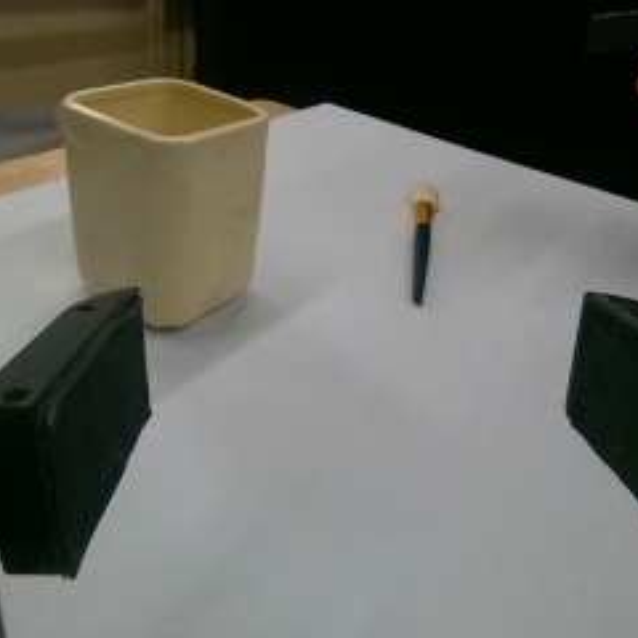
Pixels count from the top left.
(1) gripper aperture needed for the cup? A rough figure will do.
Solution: About 4 inches
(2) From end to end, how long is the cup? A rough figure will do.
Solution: About 6 inches
